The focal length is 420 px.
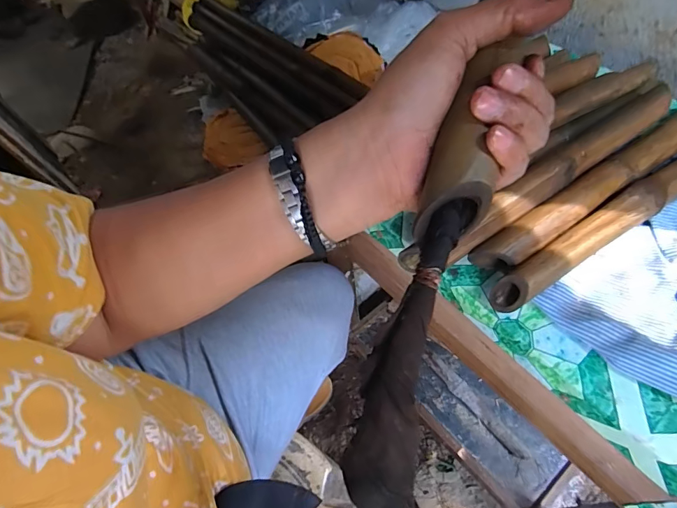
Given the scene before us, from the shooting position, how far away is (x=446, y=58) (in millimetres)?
200

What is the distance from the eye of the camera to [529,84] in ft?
0.654

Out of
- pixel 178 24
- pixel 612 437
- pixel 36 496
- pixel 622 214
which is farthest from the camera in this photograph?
pixel 178 24

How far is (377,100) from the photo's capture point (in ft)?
0.680

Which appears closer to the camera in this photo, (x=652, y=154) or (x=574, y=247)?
(x=574, y=247)

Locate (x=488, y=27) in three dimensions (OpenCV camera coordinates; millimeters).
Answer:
(73, -109, 202)

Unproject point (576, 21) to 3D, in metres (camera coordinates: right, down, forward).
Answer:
(0.366, -0.356, 0.636)

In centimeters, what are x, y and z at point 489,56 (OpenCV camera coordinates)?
(7.7, -10.1, 21.4)

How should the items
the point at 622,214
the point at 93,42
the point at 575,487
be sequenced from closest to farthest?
1. the point at 622,214
2. the point at 575,487
3. the point at 93,42

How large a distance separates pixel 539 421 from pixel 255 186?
0.399m

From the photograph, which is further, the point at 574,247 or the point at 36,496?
the point at 574,247

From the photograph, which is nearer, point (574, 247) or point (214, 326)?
point (574, 247)

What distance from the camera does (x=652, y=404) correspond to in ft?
1.080

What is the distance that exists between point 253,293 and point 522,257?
0.337 meters

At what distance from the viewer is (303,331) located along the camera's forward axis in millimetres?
532

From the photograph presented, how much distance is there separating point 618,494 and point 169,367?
1.566ft

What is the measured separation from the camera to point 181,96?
1.508 metres

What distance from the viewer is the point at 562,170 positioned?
0.394 metres

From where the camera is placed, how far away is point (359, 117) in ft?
0.698

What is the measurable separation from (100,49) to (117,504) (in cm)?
216.0

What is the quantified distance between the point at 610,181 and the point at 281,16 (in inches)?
28.15

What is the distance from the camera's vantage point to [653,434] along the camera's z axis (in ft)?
1.041

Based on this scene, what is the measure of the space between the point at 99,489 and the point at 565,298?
0.374m
